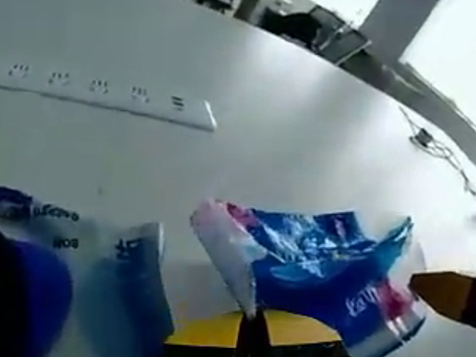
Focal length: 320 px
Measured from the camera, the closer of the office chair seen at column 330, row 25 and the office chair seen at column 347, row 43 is the office chair seen at column 347, row 43.
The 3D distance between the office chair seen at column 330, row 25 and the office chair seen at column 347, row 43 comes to 61.3 cm.
